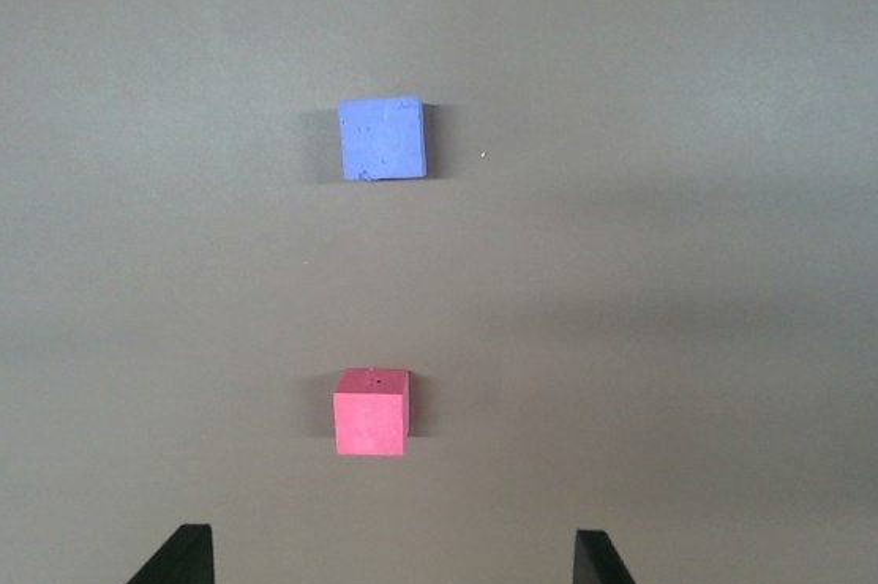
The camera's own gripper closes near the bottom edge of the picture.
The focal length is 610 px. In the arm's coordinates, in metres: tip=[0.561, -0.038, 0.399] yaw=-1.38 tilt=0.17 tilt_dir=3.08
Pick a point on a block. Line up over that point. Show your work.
Block: at (381, 128)
Going straight down, the gripper lands at: (439, 291)
Gap right in the image ≈ -0.041 m
Gap up in the image ≈ 0.137 m
Image right, in the arm's axes = (cos(yaw), sin(yaw)) = (cos(-1.38), sin(-1.38)) = (0.190, -0.982)
Image up, in the arm's axes = (-sin(yaw), cos(yaw)) = (0.982, 0.190)
Move = gap right · image right + gap up · image up = -0.041 · (0.190, -0.982) + 0.137 · (0.982, 0.190) = (0.127, 0.066) m
New position = tip + move = (0.561, -0.038) + (0.127, 0.066) = (0.688, 0.028) m
Distance to move = √(0.127² + 0.066²) = 0.143 m
Lined up before the move (within 0.02 m)? 0.143 ≥ 0.02, so no
